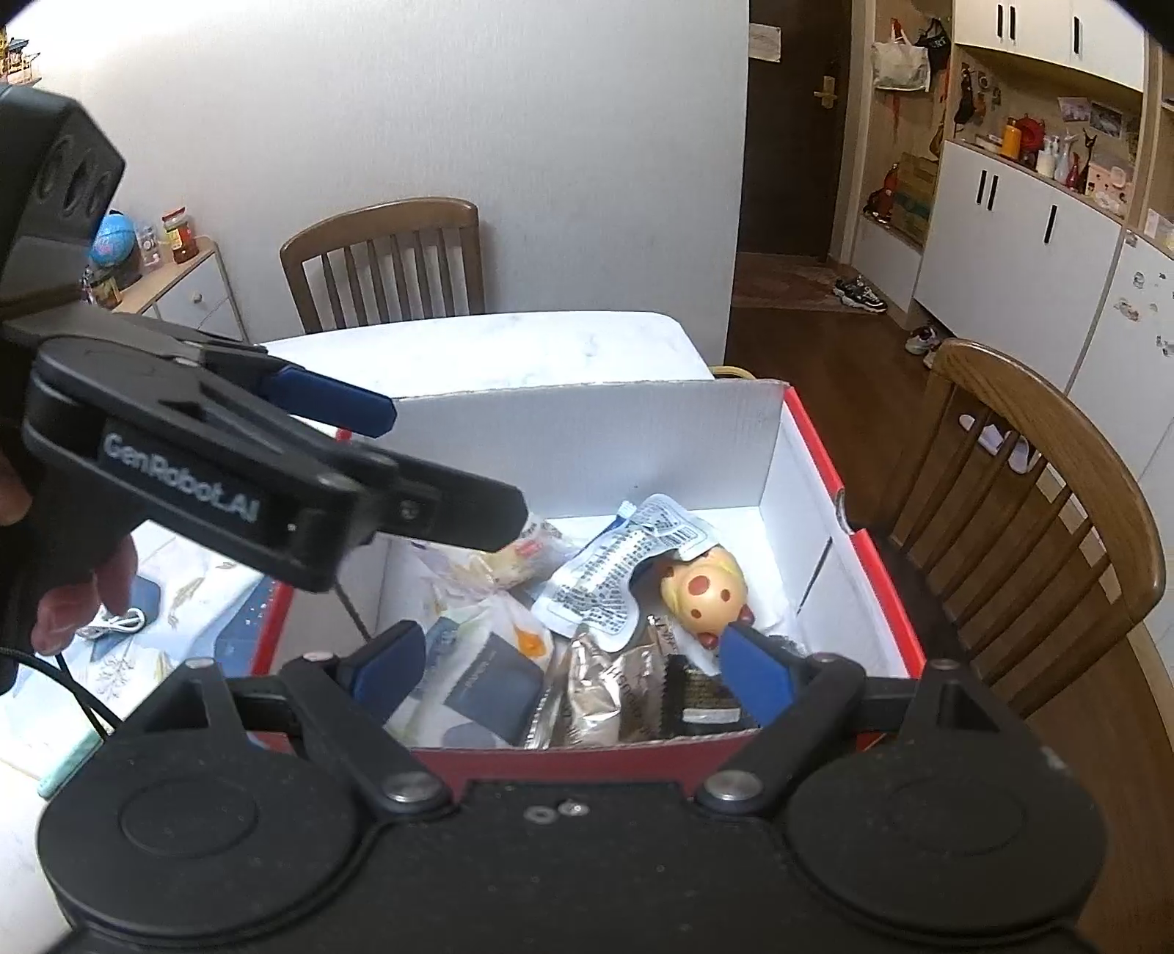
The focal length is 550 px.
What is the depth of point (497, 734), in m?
0.257
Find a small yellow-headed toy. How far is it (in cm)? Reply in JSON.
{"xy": [703, 591], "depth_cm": 27.9}
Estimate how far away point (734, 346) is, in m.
2.079
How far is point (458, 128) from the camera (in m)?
0.954
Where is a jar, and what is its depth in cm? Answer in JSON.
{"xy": [181, 236], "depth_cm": 95.2}
